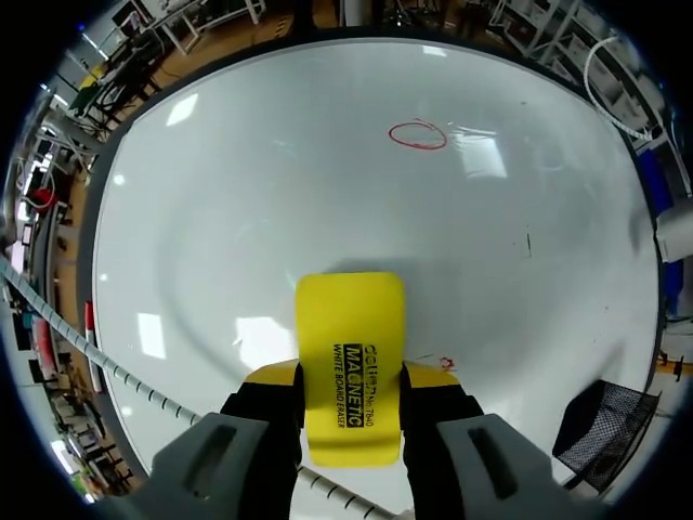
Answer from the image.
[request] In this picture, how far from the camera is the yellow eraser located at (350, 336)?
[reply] about 0.092 meters
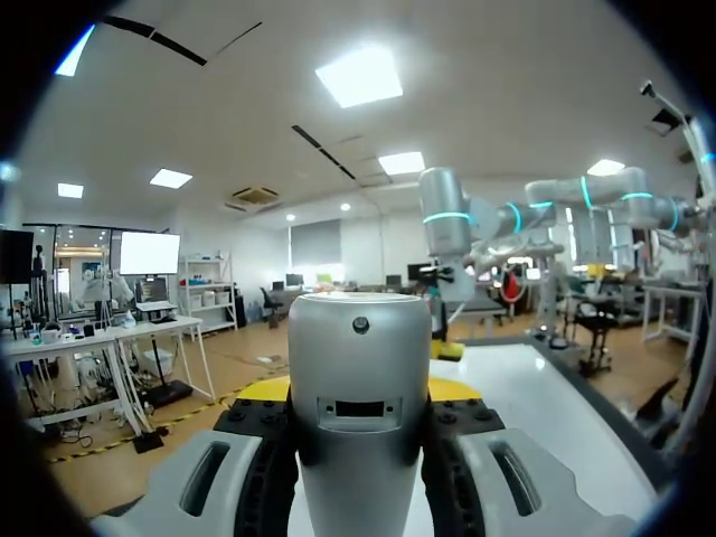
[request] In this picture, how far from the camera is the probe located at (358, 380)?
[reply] about 0.068 meters
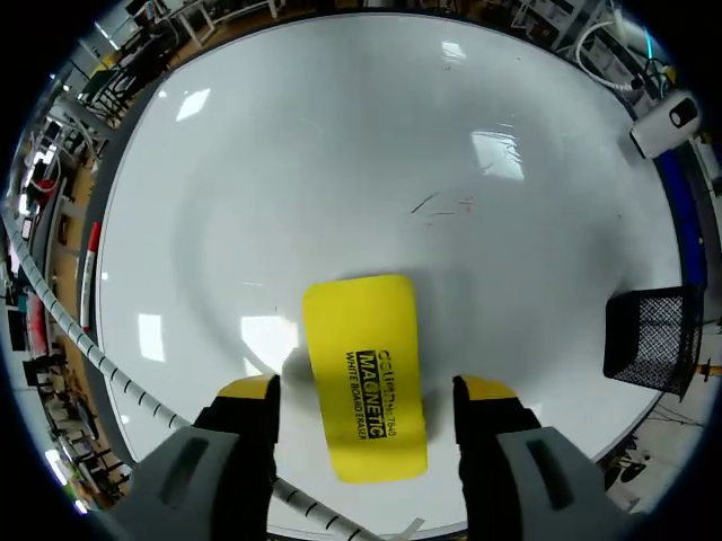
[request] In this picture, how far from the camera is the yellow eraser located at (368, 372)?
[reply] about 0.098 meters
